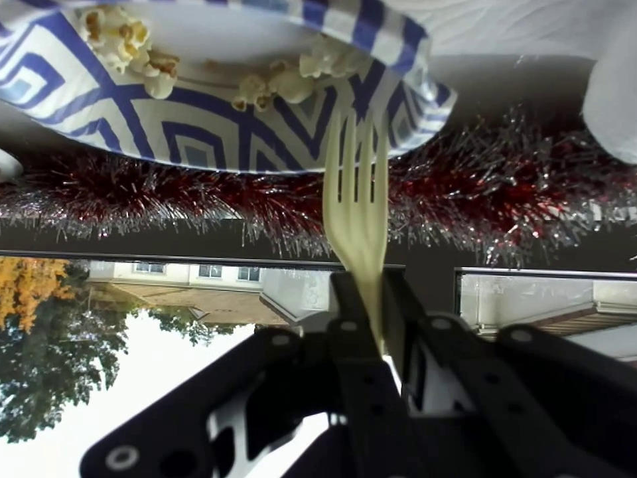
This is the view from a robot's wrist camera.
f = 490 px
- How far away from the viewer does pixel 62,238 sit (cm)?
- Pixel 62,238 sits about 60.2 cm away.
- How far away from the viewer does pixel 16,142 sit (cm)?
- Pixel 16,142 sits about 32.8 cm away.
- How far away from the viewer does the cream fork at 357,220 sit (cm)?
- The cream fork at 357,220 sits about 17.5 cm away.
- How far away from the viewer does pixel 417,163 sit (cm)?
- Pixel 417,163 sits about 26.3 cm away.
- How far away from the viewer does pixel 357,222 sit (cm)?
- Pixel 357,222 sits about 17.5 cm away.
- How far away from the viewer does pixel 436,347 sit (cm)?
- Pixel 436,347 sits about 11.6 cm away.
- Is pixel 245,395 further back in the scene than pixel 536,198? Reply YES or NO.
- NO.
